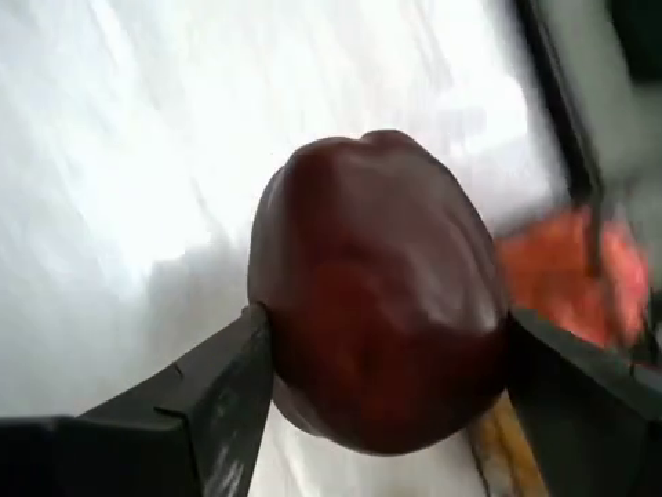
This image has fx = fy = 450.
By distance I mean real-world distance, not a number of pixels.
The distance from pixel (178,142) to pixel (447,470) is two hundred nine millimetres.
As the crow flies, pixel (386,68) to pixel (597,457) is two hundred thirty-one millimetres.
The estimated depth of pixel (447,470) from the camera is two hundred thirty-one millimetres.
